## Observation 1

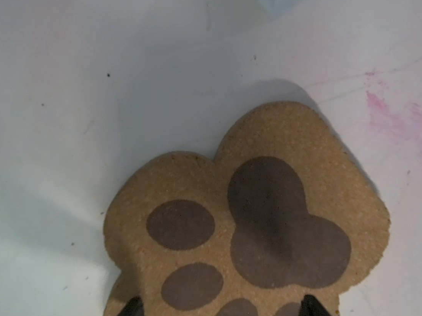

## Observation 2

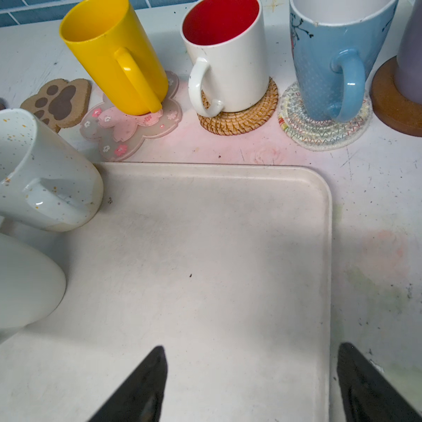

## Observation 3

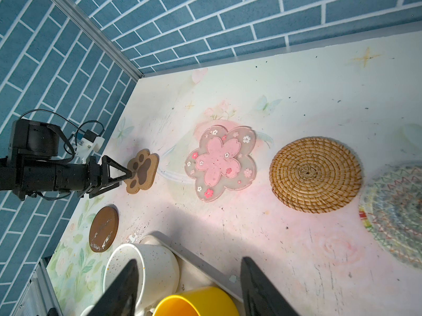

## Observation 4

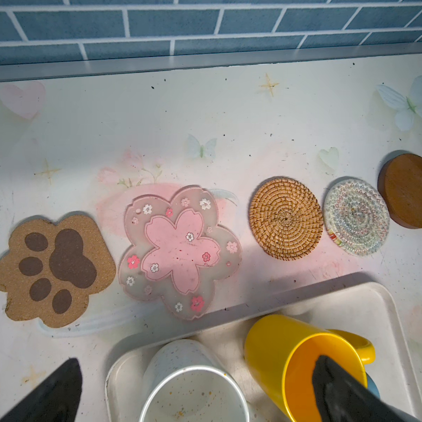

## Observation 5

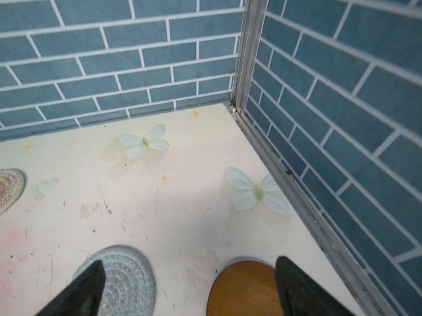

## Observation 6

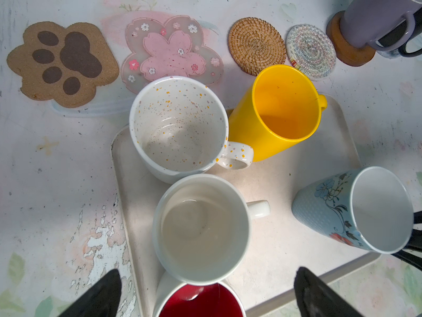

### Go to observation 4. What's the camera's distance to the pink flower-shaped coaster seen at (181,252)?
298mm

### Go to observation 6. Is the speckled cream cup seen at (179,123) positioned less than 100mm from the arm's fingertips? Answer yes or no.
No

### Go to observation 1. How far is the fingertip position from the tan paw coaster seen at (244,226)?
26mm

